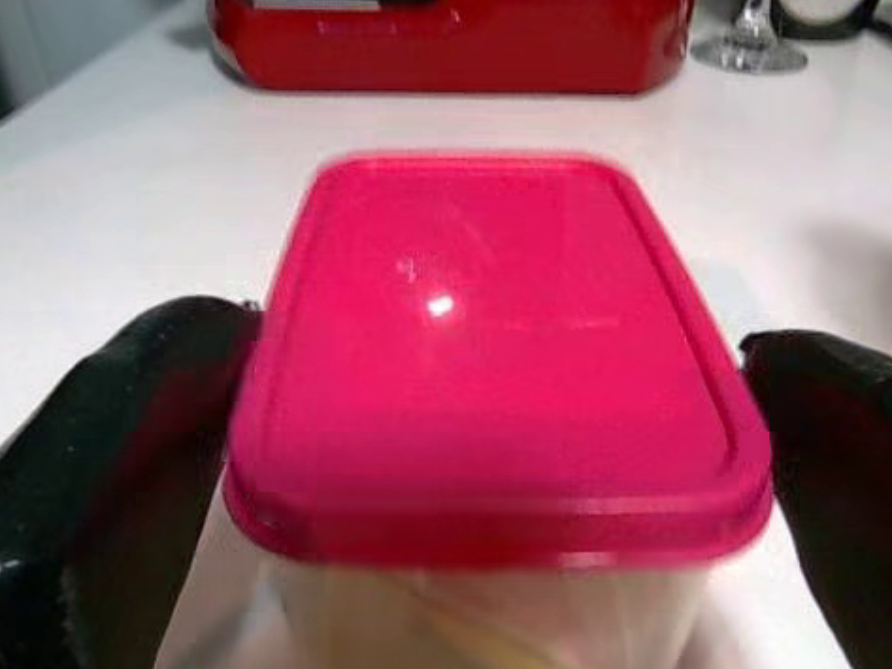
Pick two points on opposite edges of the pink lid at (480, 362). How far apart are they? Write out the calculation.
True size ≈ 5.7 cm
Edges: (253, 362), (730, 362)
Size in the image = 730 - 253 = 477 px
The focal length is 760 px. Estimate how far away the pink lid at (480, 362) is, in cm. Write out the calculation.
Distance from the camera = focal length × true size / size in the image = 760 × 5.7 / 477 = 9.1 cm
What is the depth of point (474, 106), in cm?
35.6
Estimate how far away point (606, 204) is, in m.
0.126
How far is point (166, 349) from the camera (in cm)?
8.2
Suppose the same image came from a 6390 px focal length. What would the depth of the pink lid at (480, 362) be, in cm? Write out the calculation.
Distance from the camera = focal length × true size / size in the image = 6390 × 5.7 / 477 = 76.4 cm
